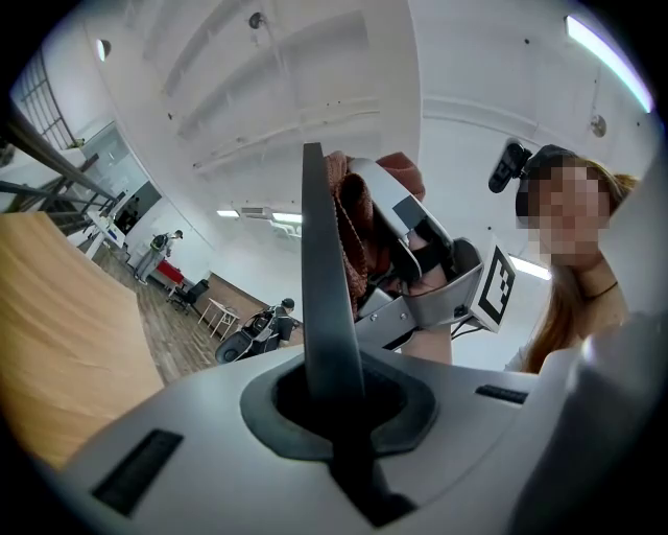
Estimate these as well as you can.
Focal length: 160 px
Input: Calculate the distance from the point at (459, 351) to the point at (285, 147). Measure in m.
Output: 5.1 m
Input: What's the distance from my viewpoint to the point at (285, 147) (m)?
Output: 2.4 m
Input: Is the gap between the camera and the point at (206, 255) smaller than 3 m? Reply YES or NO.
Output: NO
